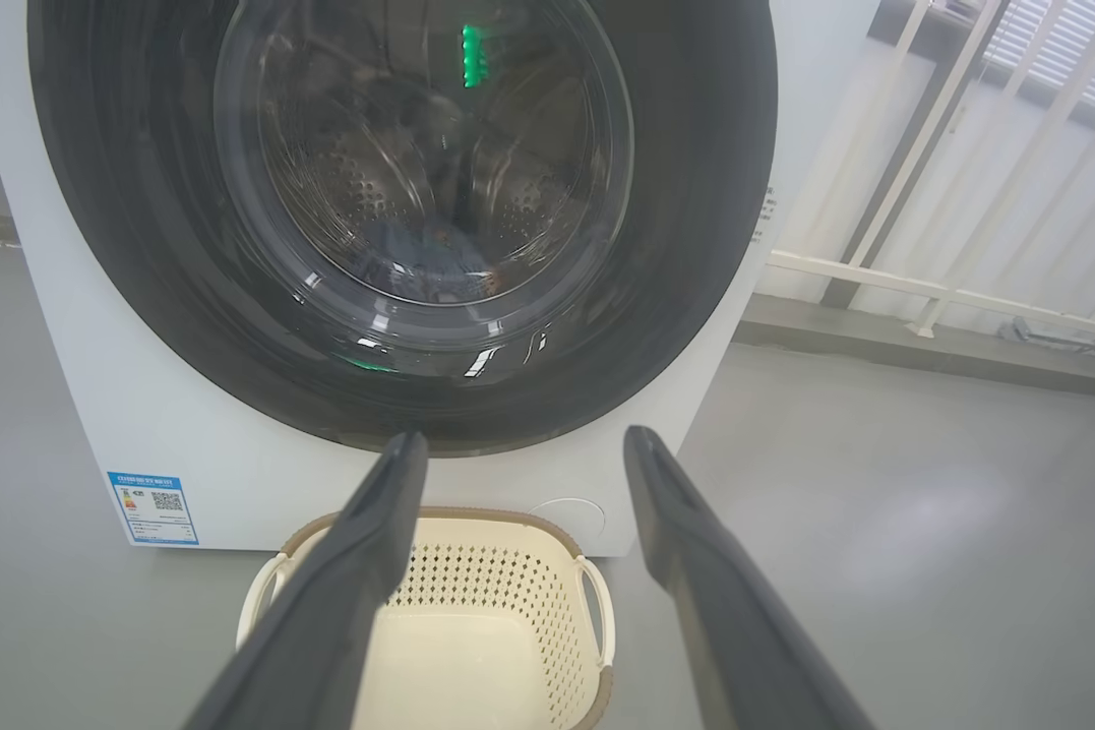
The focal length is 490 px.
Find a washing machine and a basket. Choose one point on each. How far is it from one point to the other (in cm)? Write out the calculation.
Washing machine: pixel (279, 186), depth: about 35.5 cm
Basket: pixel (486, 662), depth: about 50.0 cm
Gap in the image plane: about 45.9 cm
Depth gap = 50.0 - 35.5 = 14.5 cm
Total distance = sqrt(gap in the image plane^2 + depth gap^2) = sqrt(45.9^2 + 14.5^2) = 48.1 cm
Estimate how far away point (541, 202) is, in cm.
38.1
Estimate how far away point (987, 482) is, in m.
0.960
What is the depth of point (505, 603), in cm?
54.1
